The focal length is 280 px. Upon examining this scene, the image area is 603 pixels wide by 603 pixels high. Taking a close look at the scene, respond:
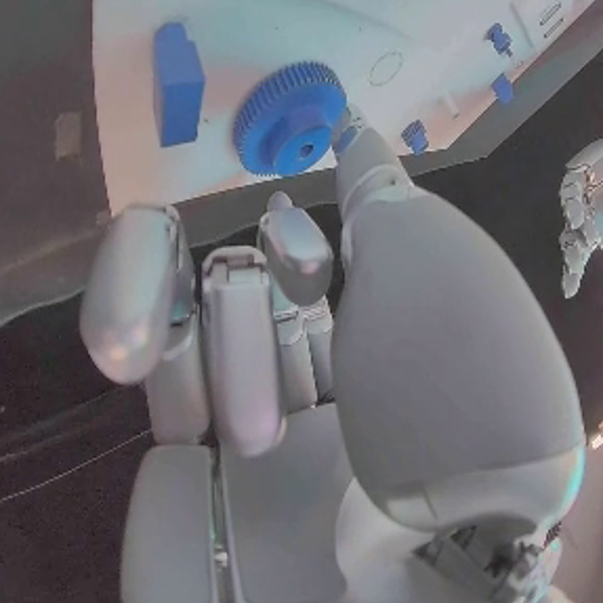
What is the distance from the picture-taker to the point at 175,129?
74 millimetres

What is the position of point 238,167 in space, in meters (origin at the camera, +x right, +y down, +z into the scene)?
(-0.040, -0.063, 0.163)

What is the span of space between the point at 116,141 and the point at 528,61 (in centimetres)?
38.4

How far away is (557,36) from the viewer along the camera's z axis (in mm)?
168

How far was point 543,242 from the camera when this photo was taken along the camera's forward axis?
72.6cm

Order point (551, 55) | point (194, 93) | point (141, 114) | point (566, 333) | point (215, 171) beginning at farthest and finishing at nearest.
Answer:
point (566, 333)
point (551, 55)
point (215, 171)
point (141, 114)
point (194, 93)

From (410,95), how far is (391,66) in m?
0.050

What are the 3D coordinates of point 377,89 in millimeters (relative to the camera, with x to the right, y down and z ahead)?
(44, -106, 151)

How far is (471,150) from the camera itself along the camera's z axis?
0.430 meters

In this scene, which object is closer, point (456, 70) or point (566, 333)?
point (456, 70)

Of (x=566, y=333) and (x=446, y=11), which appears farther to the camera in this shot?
(x=566, y=333)

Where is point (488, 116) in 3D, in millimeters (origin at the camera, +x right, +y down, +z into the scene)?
(264, -208, 307)

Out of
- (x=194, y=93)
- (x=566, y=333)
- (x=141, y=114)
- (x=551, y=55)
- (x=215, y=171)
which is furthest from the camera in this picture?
(x=566, y=333)

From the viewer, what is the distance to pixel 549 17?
0.128 metres

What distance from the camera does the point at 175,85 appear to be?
62 mm

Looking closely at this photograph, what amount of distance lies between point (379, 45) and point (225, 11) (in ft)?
0.272

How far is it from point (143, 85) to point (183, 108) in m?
0.039

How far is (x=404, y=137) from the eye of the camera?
0.737ft

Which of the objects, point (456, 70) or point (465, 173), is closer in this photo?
point (456, 70)

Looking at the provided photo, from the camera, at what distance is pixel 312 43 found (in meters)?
0.102

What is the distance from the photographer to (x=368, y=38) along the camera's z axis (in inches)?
4.33

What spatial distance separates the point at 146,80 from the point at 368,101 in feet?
0.436

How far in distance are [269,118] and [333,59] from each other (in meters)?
0.040
